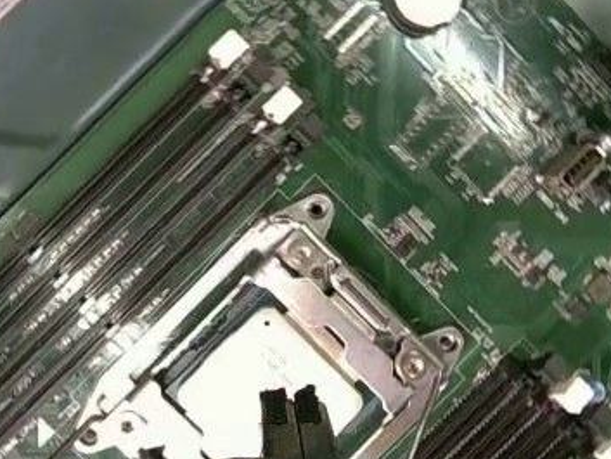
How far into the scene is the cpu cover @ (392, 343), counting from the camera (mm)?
Somewhere near 204 millimeters.
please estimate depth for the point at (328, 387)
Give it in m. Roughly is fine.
It's 0.20 meters away.
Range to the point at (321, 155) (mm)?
About 201 millimeters from the camera.
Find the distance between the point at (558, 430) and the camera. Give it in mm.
Roughly 209 millimeters from the viewpoint.
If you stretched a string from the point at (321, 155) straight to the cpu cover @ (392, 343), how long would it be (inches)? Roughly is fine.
approx 2 inches
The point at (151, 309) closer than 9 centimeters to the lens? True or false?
False.
